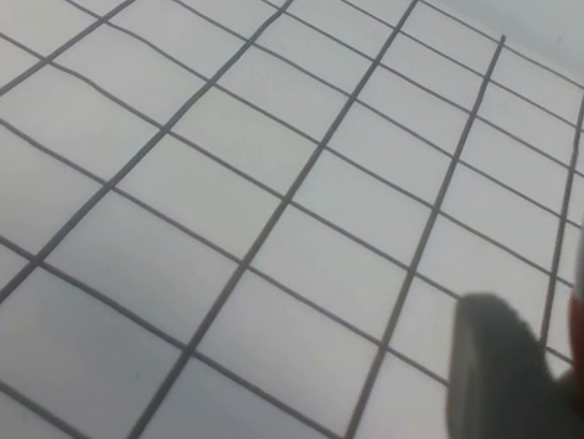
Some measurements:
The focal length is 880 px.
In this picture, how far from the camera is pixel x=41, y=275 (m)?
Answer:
0.242 meters
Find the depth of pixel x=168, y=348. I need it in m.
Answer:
0.240 meters
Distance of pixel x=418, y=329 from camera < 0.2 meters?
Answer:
no
